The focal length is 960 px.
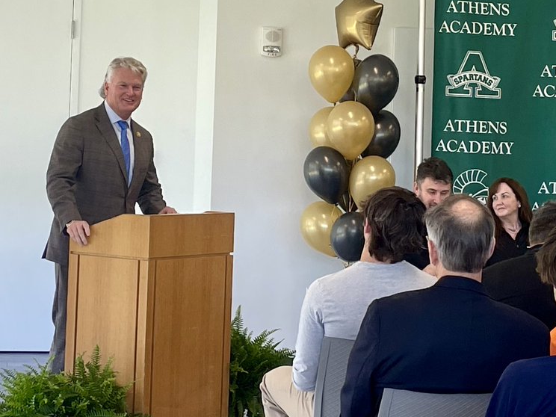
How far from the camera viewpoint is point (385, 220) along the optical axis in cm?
317

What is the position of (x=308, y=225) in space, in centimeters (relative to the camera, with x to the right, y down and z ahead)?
(20, 11, 632)

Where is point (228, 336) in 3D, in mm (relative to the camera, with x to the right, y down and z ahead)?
(-232, 600, 4539)

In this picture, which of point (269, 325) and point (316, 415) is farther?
point (269, 325)

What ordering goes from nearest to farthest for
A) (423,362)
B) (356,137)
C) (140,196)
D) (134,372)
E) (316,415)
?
1. (423,362)
2. (316,415)
3. (134,372)
4. (140,196)
5. (356,137)

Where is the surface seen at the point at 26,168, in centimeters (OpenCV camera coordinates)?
(-186, -30, 716)

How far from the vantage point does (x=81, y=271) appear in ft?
14.3

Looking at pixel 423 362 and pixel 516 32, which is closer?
pixel 423 362

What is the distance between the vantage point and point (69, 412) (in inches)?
154

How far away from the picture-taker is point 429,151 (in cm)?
675

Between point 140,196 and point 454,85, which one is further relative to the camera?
point 454,85

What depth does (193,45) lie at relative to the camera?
727 centimetres

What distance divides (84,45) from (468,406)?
5374mm

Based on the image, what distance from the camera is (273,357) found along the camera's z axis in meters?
4.85

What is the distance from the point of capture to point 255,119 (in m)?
6.68

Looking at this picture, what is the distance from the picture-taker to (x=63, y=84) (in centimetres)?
716

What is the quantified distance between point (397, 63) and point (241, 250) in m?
1.72

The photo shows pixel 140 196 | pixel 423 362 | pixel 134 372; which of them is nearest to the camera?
pixel 423 362

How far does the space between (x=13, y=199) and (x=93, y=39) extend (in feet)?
4.34

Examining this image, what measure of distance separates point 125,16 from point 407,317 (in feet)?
17.1

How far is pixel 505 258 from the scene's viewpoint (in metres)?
5.04

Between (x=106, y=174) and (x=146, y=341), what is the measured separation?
100 cm

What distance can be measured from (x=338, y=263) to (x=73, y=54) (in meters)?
2.50
